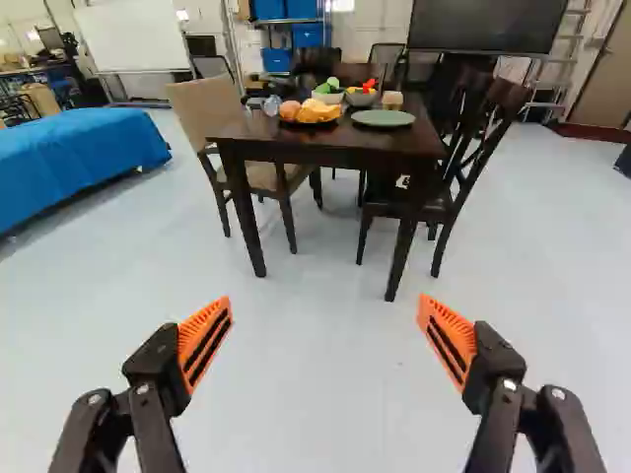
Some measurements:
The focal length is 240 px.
1. From this vantage point, how far off is the dark wooden table at pixel (324, 154)? Report lengths in cm.
Approximately 73.4 cm.
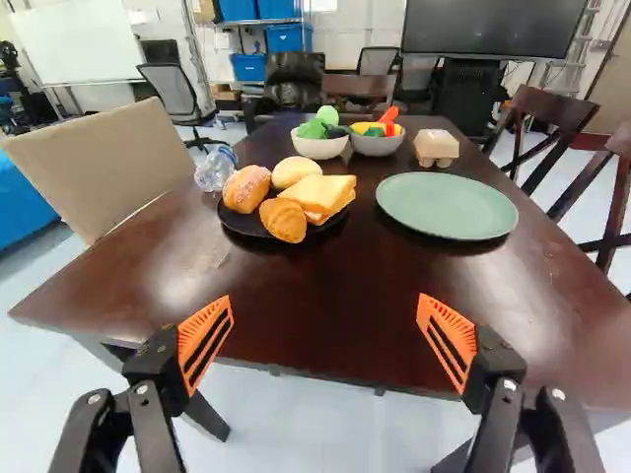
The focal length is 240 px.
2. From this vantage point, how far off is the point at (245, 109)? Report lengths in cm.
Approximately 237.6 cm.
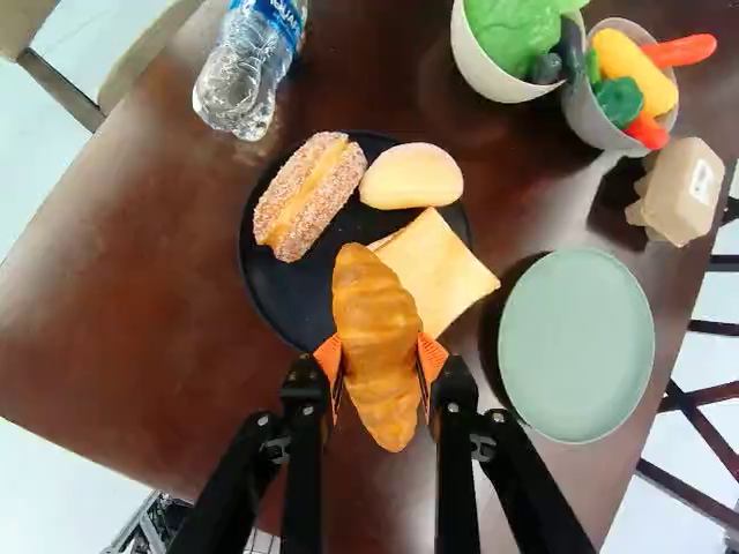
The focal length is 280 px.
3. From this vantage point, how far off is the vegetable bowl at pixel (594, 120)? Report lengths in cm.
Approximately 33.1 cm.
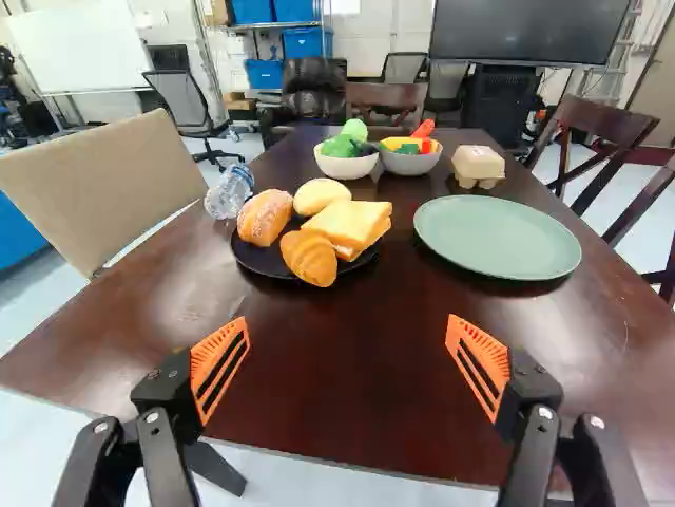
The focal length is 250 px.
4. From this vantage point, how far off is the black plate at pixel (255, 262)? Report lengths in cm.
Approximately 36.8 cm.
